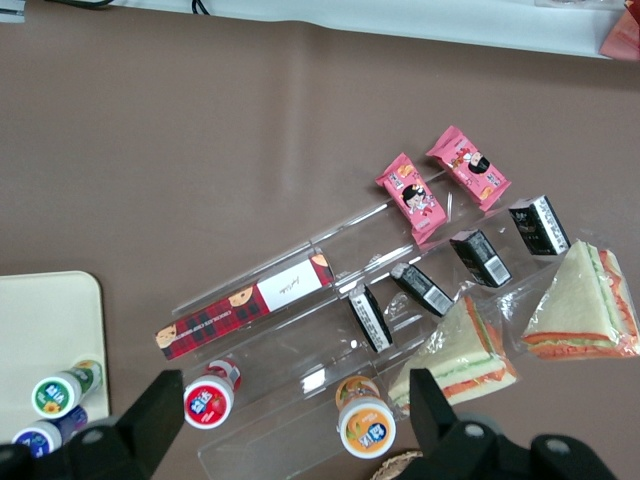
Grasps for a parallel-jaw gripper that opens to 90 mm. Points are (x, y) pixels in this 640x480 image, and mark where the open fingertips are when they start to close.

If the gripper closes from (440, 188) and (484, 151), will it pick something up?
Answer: Yes

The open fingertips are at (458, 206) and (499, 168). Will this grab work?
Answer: Yes

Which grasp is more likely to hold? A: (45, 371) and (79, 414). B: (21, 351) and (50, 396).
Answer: A

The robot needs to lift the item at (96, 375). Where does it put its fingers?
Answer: [[54, 365], [81, 411]]

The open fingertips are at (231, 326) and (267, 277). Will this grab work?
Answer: No

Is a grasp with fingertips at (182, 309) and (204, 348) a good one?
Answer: No

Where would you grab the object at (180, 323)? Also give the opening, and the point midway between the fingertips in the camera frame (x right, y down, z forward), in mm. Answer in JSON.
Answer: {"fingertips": [[238, 280], [258, 324]], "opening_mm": 66, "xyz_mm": [-102, 83, 517]}

